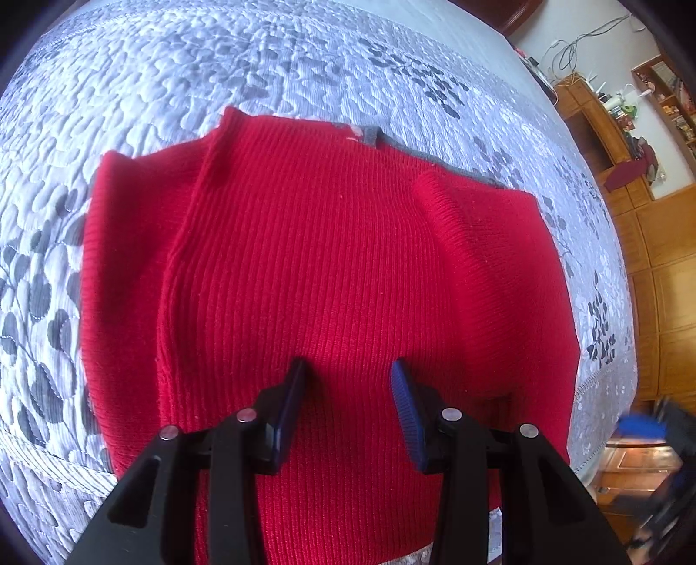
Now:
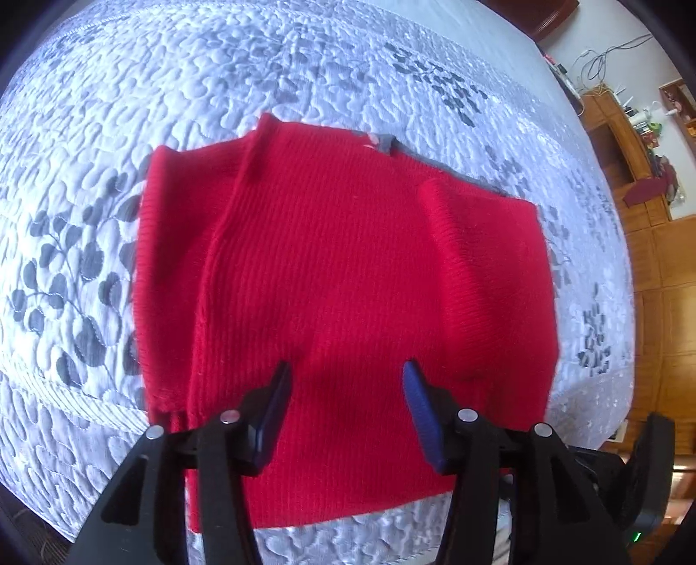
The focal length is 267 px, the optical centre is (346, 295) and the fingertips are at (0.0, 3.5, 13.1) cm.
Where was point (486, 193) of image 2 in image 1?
[482, 185]
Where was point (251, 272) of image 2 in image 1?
[219, 298]
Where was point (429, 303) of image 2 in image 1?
[441, 313]
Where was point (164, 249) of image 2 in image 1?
[111, 275]
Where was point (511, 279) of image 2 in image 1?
[524, 277]
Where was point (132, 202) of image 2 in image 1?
[80, 223]
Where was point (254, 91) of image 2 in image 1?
[219, 89]
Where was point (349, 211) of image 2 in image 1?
[335, 214]
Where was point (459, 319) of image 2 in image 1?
[476, 327]
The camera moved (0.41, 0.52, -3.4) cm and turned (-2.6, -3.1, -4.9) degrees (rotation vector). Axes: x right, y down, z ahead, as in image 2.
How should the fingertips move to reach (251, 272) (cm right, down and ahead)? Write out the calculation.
Match in image 1: (219, 298)
Lens distortion: too large to triangulate
Depth by eye ≈ 13.1 cm
Right of the camera ≈ -4.9 cm
Down from the camera ≈ -1.2 cm
From the fingertips = (right, down, depth) − fingertips = (-4.9, -1.2, 13.1) − (0.0, 3.5, 13.1) = (-4.9, -4.7, 0.0) cm
Between the fingers? no
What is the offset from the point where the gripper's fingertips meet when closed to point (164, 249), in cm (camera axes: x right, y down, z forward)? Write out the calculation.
Match in image 1: (111, 275)
Lens distortion: too large to triangulate
Depth by eye ≈ 11.7 cm
Right of the camera ≈ -9.8 cm
Down from the camera ≈ -2.5 cm
From the fingertips = (right, down, depth) − fingertips = (-9.8, -2.5, 11.7) − (0.0, 3.5, 13.1) = (-9.8, -6.0, -1.4) cm
Between the fingers? no
